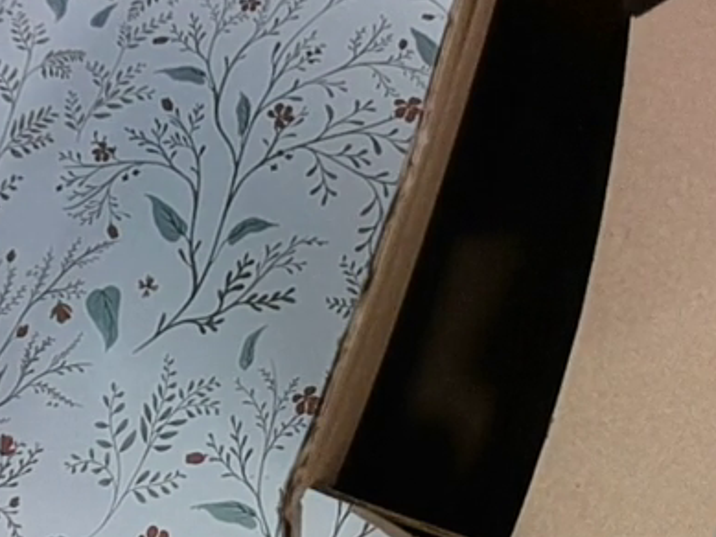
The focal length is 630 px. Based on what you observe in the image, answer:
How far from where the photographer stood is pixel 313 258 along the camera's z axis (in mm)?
332

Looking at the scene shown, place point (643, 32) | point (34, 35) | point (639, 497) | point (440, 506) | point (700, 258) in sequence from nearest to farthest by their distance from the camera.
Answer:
point (639, 497) < point (700, 258) < point (643, 32) < point (440, 506) < point (34, 35)

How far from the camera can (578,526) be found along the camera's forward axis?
0.125 metres

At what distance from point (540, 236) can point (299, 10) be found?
0.684 feet

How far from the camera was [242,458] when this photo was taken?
0.296 meters

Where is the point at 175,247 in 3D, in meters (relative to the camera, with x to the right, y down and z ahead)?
(-0.097, -0.011, 0.325)

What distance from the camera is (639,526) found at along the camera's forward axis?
0.127 metres

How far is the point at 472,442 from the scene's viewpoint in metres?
0.297

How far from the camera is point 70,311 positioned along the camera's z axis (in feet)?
1.007

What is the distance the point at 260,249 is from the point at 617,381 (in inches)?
8.96

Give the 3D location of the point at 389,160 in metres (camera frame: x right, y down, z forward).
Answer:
(0.018, -0.061, 0.355)

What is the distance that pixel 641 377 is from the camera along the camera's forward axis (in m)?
0.136

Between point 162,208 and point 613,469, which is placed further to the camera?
point 162,208

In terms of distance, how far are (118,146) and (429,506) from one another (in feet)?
0.847

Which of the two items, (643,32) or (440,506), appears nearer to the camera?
(643,32)

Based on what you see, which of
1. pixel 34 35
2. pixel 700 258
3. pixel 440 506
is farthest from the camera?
pixel 34 35

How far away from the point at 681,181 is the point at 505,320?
0.172 m

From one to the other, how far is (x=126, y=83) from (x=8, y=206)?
0.103 m

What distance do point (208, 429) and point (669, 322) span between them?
8.91 inches

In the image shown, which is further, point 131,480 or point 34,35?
point 34,35

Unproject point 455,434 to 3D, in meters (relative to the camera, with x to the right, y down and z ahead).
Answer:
(0.048, 0.081, 0.298)

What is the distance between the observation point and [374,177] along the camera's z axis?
0.350 meters

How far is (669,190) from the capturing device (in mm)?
153
